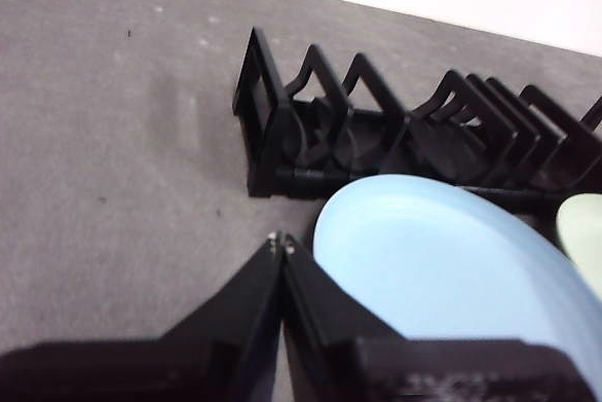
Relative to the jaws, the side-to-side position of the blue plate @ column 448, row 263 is 4.7 inches to the right.
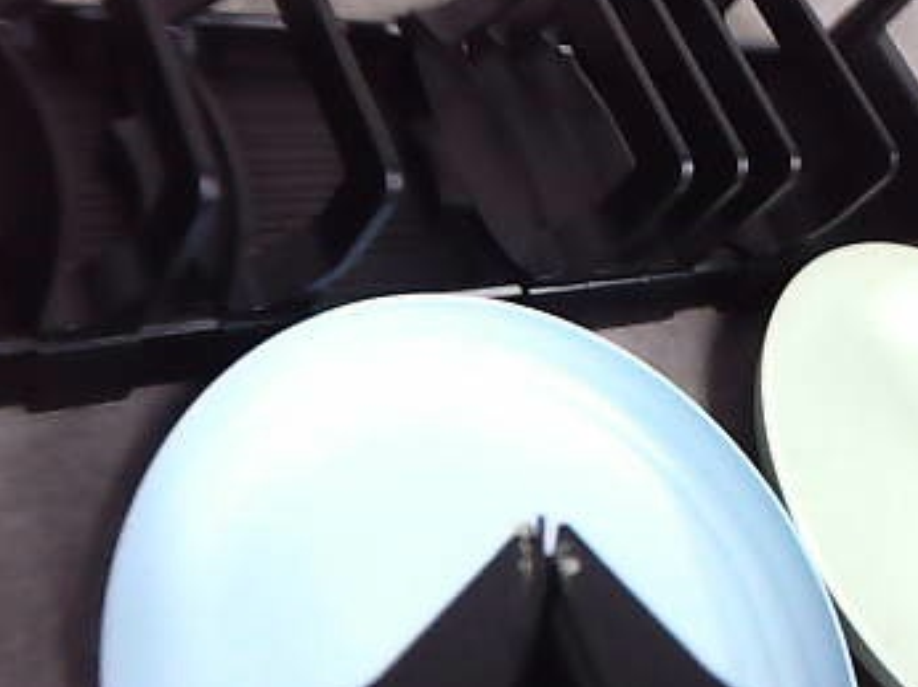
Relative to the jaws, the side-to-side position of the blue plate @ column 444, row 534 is 1.1 inches to the left.
